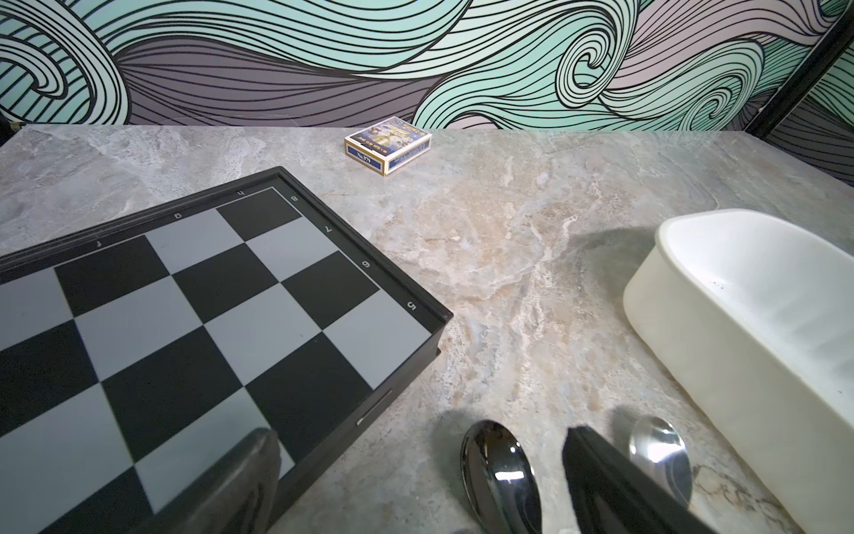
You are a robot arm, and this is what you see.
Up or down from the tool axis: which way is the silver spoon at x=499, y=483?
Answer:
down
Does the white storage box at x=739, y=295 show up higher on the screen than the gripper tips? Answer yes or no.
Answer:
yes
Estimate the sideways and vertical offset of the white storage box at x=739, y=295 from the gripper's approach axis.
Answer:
right by 0.291 m, then down by 0.053 m
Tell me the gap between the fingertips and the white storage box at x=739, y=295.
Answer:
around 0.342 m
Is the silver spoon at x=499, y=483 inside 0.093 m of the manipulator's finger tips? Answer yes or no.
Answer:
yes
